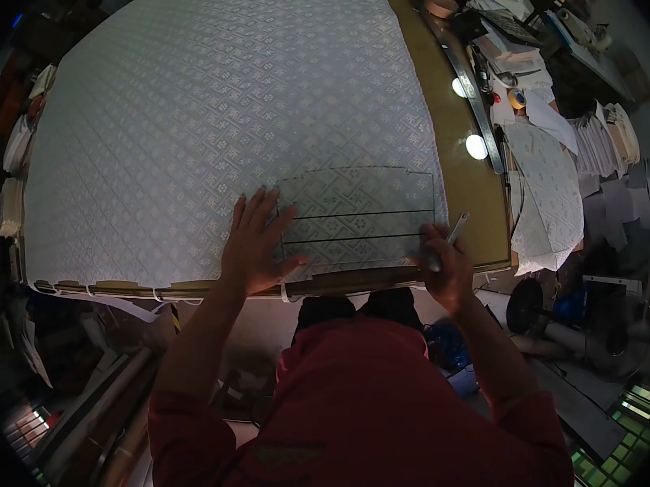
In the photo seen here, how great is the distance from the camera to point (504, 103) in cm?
40.3

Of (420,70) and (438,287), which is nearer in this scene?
(438,287)

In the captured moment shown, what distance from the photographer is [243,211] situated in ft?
1.279

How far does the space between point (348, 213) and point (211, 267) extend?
25.7cm

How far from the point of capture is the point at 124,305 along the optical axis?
106.3 cm

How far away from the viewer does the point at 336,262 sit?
1.331ft

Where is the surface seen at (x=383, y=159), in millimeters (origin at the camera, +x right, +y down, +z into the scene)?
(100, -144, 403)

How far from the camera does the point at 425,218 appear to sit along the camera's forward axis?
0.399m

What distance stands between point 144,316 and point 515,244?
69.48 inches

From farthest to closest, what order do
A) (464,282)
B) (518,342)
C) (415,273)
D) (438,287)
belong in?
(518,342) > (415,273) > (438,287) > (464,282)

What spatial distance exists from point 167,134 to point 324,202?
36.5 centimetres

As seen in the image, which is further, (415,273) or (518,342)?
(518,342)

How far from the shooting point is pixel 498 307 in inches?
51.05

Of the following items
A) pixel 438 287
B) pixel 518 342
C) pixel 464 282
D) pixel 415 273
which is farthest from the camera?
pixel 518 342

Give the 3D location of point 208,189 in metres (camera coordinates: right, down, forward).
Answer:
(-0.213, -0.097, 0.410)

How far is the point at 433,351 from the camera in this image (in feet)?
3.869

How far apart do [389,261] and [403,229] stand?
2.32 inches

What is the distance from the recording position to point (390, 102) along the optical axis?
39.6 cm

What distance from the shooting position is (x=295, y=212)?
402 mm

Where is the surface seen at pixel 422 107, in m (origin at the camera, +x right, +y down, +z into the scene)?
(0.182, -0.256, 0.392)

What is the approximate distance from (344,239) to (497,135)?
16.32 inches

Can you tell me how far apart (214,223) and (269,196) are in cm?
11.2
